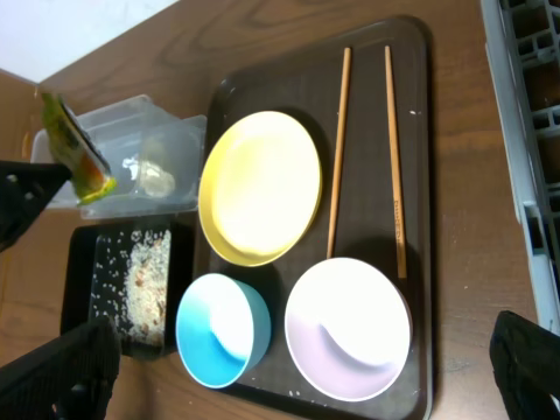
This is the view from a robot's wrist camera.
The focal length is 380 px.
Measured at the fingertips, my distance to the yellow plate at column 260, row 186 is 37 cm.
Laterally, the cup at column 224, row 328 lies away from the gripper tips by 9 cm left.
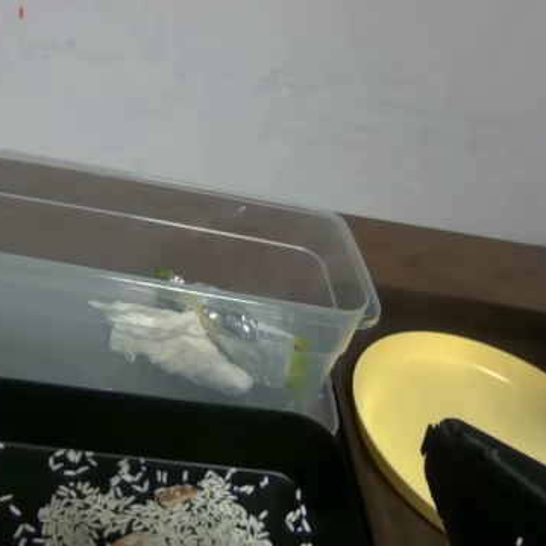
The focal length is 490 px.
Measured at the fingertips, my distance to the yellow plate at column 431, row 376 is 33 cm.
